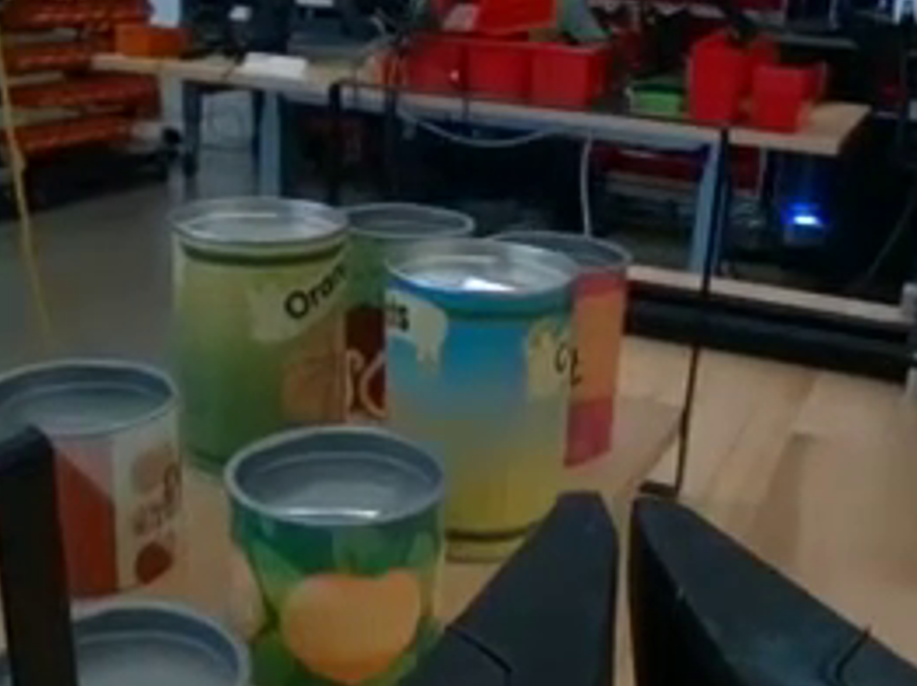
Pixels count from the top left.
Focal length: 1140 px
Q1. Need to know how long the grey lid @ [344, 474] is before moving on. Use m. Return JSON.
A1. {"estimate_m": 0.064}

Q2. Width of the grey lid @ [344, 474] please. Use m. Return JSON.
A2. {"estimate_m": 0.029}

Q3. Need depth of the green-labelled can @ [260, 267] from the camera. Use m. Return JSON.
A3. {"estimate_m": 0.416}

